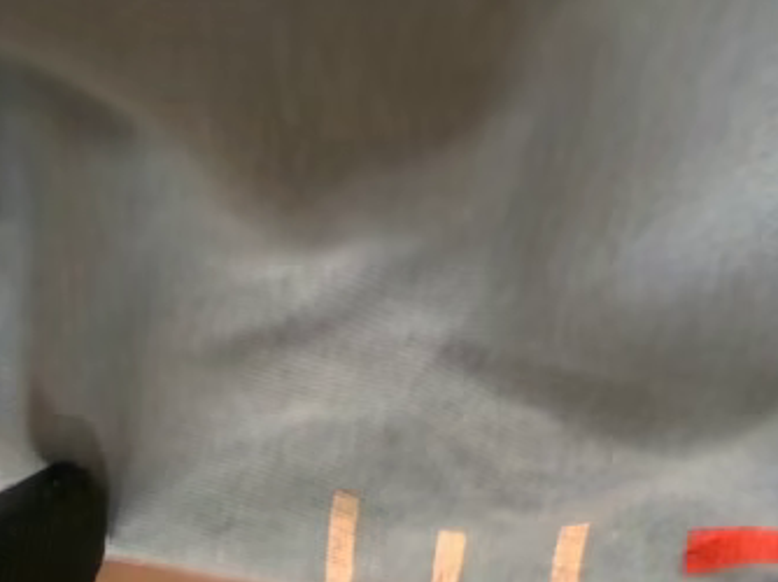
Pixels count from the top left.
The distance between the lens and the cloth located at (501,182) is eight centimetres.
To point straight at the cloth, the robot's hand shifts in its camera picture up.
